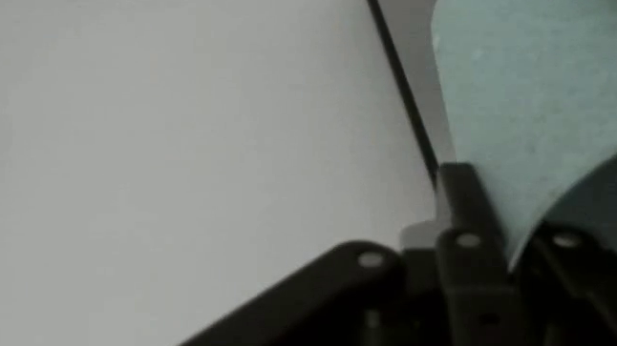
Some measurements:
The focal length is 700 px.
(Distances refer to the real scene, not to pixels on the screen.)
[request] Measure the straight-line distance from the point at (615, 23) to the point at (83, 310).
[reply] 55 centimeters.
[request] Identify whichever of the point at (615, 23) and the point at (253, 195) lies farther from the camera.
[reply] The point at (253, 195).
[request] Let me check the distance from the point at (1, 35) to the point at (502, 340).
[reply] 94 centimeters.
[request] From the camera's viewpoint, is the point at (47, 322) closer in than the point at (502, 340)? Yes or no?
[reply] No.
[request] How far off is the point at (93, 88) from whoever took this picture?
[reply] 81 centimeters.
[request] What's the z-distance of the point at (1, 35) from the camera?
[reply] 91 centimeters.
